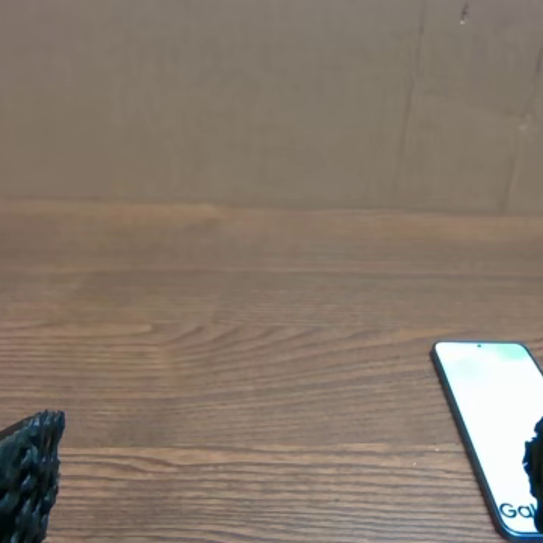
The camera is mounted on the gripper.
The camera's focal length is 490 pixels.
Query: If we only count the gripper's forward direction, how far is the phone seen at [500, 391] from the fingertips? Reply in plain English.
Result: Approx. 19.7 cm.
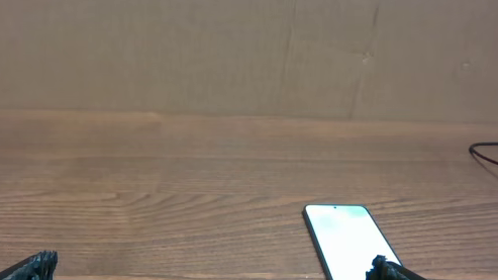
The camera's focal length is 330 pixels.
Query: If we only count the gripper's forward direction, how far is the phone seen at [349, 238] from the fingertips? Reply in plain English.
Result: Approx. 19.7 cm.
